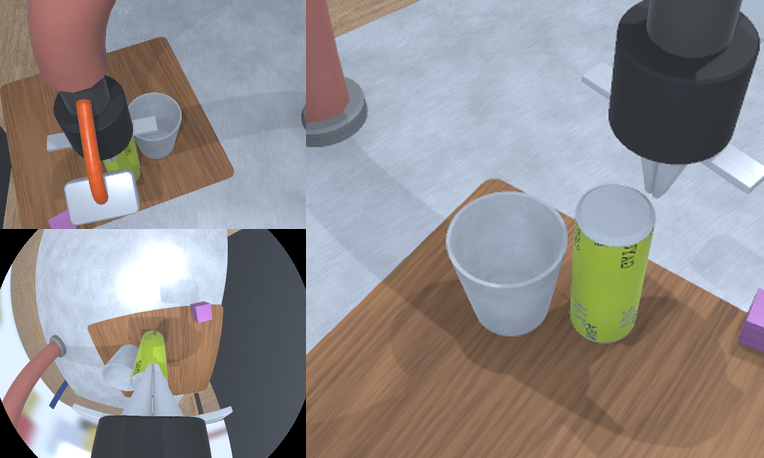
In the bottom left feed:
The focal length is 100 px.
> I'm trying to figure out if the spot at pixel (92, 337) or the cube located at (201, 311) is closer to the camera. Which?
The cube located at (201, 311)
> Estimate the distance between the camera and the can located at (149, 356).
0.144 m
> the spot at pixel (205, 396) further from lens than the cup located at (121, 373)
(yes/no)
Yes
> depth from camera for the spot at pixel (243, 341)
0.413 m
